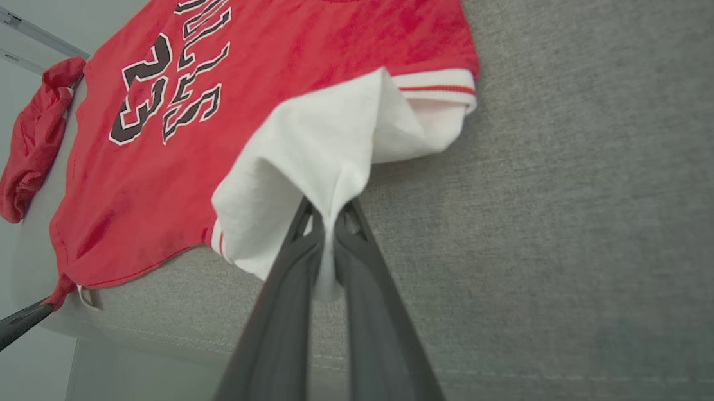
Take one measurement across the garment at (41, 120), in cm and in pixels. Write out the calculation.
True size ≈ 25.9 cm
Edges: (10, 222), (59, 63)
Size in pixels = √((59 − 10)² + (222 − 63)²) = 166 px
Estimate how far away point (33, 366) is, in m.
0.84
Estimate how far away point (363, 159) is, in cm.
9.2
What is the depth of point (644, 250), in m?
0.09
